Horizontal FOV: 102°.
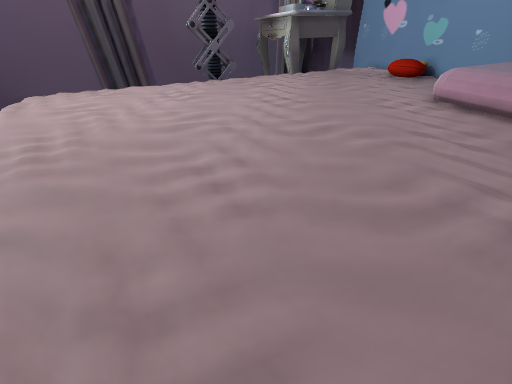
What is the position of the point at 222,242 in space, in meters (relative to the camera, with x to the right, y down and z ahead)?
(-0.044, 0.067, 0.276)

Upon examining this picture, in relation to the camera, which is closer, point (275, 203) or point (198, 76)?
point (275, 203)

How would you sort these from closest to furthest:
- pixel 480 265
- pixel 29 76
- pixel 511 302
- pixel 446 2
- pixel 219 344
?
pixel 219 344
pixel 511 302
pixel 480 265
pixel 446 2
pixel 29 76

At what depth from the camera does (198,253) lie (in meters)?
0.263

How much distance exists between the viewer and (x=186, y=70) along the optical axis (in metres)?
2.176

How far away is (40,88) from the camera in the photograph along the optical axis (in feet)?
6.244

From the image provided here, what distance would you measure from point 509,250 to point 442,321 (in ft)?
0.504

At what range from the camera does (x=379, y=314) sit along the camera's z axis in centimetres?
20.3

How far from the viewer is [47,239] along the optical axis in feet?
0.922

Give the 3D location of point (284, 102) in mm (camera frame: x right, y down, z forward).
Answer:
(109, -343, 799)

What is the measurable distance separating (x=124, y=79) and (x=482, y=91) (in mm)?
2494

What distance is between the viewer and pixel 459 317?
0.200 m

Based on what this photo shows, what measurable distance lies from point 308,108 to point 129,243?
2.251 ft

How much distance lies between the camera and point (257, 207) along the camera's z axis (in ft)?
1.089

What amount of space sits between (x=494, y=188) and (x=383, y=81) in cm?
92.3

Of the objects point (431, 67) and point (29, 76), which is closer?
point (431, 67)

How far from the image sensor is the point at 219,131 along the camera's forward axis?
581 mm

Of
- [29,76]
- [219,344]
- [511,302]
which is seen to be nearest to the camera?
[219,344]

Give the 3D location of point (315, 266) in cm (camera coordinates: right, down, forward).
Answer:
(6.9, 8.6, 24.1)

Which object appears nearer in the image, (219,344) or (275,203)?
(219,344)

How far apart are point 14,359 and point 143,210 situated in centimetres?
18.9

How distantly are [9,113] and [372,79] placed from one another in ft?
5.221

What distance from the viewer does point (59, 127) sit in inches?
25.18
